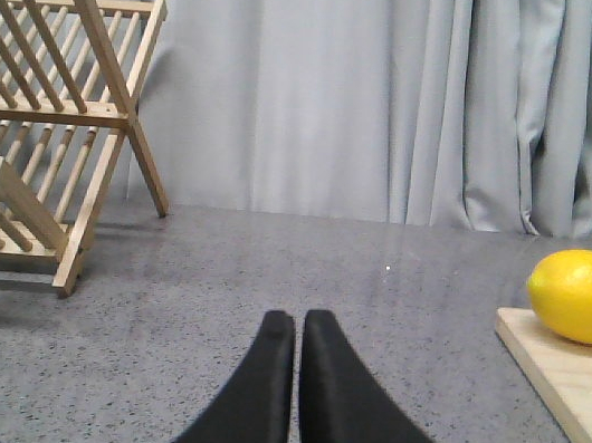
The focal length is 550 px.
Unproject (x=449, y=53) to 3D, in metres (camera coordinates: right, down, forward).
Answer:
(0.199, -0.219, 0.706)

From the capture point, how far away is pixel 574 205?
763 millimetres

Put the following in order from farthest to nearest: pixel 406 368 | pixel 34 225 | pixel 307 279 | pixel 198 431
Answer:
pixel 307 279 → pixel 34 225 → pixel 406 368 → pixel 198 431

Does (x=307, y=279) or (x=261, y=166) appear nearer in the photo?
(x=307, y=279)

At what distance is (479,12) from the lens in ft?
2.31

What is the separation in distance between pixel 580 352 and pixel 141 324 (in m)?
0.31

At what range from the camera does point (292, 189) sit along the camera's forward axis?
78.8 cm

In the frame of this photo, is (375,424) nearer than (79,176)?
Yes

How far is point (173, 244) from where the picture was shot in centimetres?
60.9

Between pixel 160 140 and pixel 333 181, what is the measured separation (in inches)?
9.81

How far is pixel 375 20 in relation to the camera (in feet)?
2.34

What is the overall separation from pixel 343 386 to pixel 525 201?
732 mm

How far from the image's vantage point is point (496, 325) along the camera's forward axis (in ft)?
1.47

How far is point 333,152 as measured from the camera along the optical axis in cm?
76.0

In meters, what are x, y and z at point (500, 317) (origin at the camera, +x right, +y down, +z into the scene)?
(0.161, 0.075, 0.439)

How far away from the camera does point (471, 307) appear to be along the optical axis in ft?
1.64

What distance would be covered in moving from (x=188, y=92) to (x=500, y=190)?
0.45 meters

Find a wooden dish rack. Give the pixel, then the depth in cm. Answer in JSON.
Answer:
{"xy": [32, 127], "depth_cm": 59.4}
